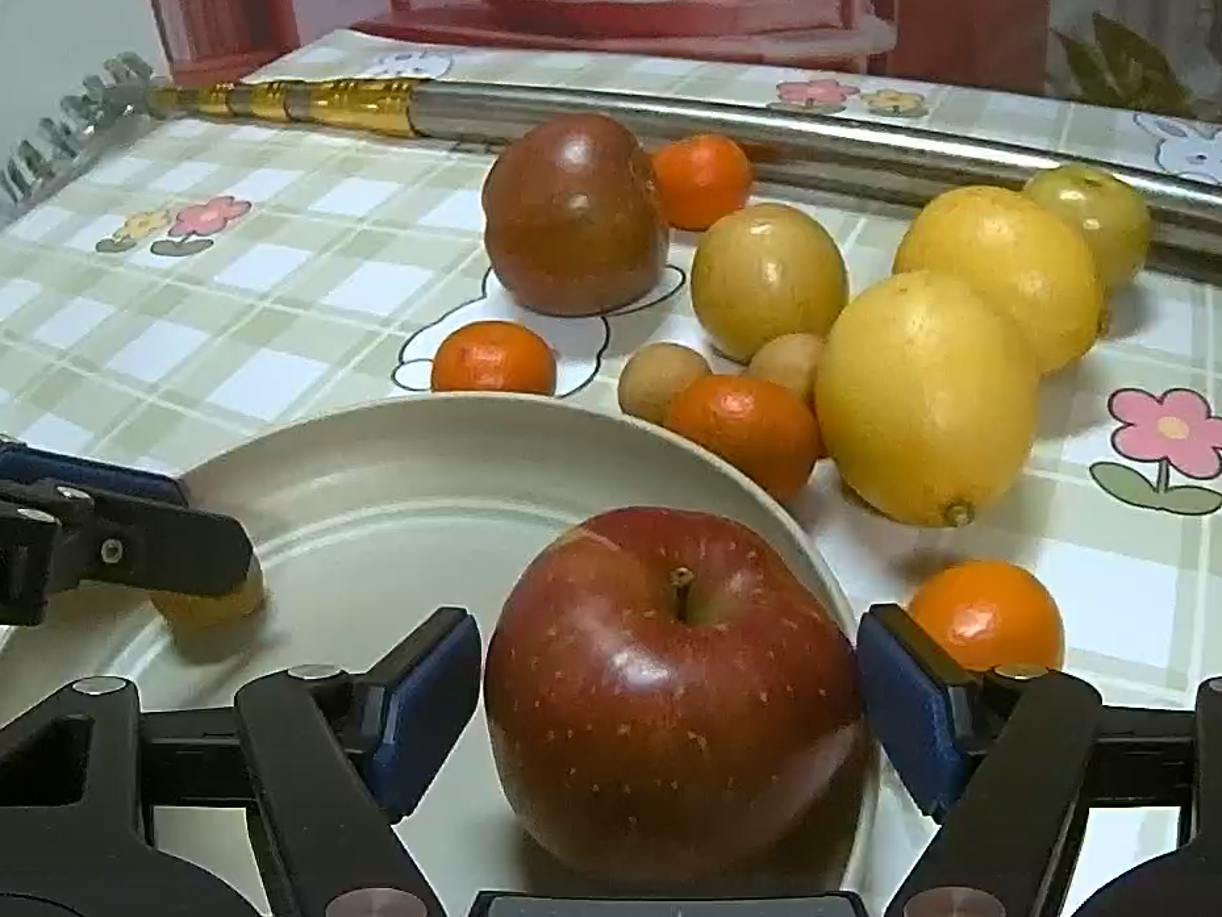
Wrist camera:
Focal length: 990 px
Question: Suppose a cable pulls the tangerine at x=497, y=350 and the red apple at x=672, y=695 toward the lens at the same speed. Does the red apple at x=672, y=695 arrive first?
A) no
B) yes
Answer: B) yes

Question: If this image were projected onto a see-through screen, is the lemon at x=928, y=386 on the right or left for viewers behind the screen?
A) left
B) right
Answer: A) left

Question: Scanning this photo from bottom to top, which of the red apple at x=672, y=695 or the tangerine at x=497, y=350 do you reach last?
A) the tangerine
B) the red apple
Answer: A) the tangerine

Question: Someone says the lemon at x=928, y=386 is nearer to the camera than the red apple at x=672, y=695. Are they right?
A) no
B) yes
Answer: A) no

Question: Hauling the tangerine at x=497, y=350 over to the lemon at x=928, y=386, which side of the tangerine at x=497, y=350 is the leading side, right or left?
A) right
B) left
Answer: A) right

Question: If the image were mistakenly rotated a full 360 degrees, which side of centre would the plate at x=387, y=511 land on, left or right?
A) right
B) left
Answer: B) left

